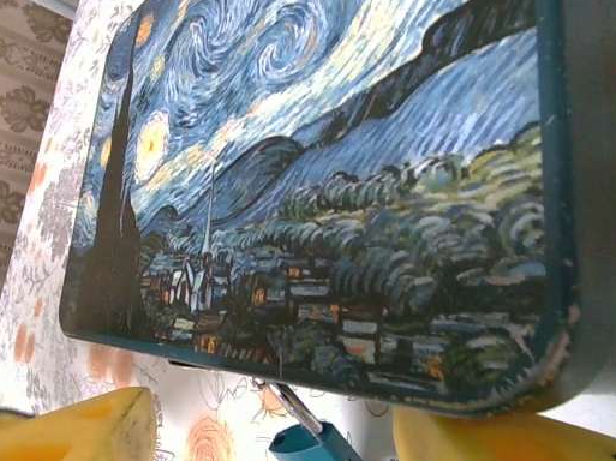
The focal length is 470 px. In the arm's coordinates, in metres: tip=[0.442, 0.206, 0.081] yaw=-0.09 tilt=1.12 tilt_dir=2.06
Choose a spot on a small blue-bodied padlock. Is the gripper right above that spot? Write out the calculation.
Small blue-bodied padlock: pixel (320, 459)
Where the gripper would land: (274, 406)
Gap right in the picture ≈ -0.023 m (measured in the arm's xy plane; from this camera angle, the point appears right of the landing spot)
Gap up in the picture ≈ -0.012 m
Picture right, in the arm's axes = (cos(yaw), sin(yaw)) = (cos(-0.09), sin(-0.09)) = (0.996, -0.090)
Picture up, in the arm's axes = (-sin(yaw), cos(yaw)) = (0.090, 0.996)
Move = gap right * picture right + gap up * picture up = -0.023 * (0.996, -0.090) + (-0.012) * (0.090, 0.996) = (-0.024, -0.010) m
Goal = tip + move = (0.442, 0.206) + (-0.024, -0.010) = (0.418, 0.196) m
Length of the move = sqrt((-0.024)^2 + (-0.010)^2) = 0.026 m
Lined up (within 0.02 m)? 0.026 >= 0.02, so no
